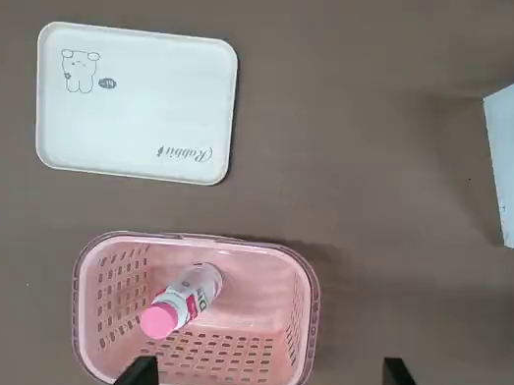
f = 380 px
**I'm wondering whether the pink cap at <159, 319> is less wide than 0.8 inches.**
no

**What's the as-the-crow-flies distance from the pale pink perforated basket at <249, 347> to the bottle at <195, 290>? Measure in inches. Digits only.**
5.9

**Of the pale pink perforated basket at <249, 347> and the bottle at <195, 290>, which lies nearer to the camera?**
bottle

